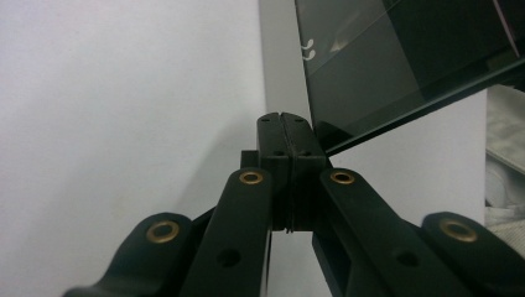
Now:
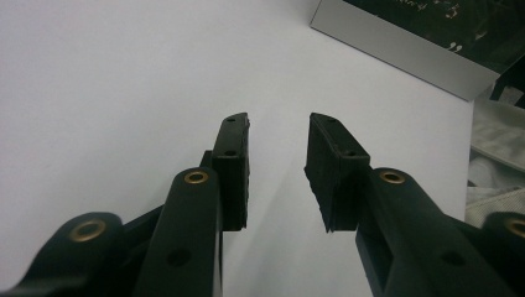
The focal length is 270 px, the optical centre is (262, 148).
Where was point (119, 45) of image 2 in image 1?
out of view
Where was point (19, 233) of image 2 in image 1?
out of view
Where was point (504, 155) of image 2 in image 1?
[520, 161]
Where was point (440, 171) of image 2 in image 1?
[455, 199]
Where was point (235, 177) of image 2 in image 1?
on the gripper
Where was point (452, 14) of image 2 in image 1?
out of view
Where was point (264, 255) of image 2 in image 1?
out of view
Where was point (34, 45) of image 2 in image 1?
out of view
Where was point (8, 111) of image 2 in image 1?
out of view
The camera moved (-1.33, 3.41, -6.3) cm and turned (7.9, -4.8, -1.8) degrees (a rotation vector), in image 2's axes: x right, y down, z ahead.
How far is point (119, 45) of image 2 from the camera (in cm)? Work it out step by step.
Same point in image 1: out of view, so can't triangulate
Depth by eye ≈ 18.4 cm
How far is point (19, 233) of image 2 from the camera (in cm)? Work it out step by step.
Same point in image 1: out of view, so can't triangulate
Depth by eye ≈ 12.3 cm
